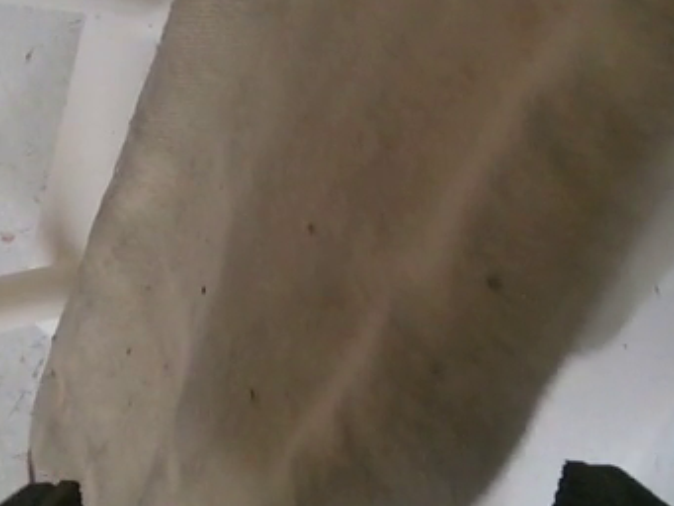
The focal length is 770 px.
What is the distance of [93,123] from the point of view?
0.213 meters

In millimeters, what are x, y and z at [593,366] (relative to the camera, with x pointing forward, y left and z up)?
(154, -51, -22)

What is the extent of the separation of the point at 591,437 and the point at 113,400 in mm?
101

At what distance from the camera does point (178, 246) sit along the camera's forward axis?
0.529 ft

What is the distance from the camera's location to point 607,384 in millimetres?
153

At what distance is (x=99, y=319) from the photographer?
0.568 ft

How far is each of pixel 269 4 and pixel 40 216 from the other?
0.109 meters

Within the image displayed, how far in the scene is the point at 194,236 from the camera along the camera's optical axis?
0.159 meters

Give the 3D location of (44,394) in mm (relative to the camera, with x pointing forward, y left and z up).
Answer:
(188, 73, -35)

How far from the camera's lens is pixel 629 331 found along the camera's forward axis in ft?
0.490

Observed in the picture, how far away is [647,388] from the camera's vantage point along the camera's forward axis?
0.491 ft

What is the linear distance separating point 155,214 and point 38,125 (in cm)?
8.1

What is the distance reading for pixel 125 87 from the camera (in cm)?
20.5

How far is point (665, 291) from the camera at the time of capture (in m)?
0.145

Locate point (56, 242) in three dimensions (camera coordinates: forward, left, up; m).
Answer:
(0.228, 0.085, 0.003)
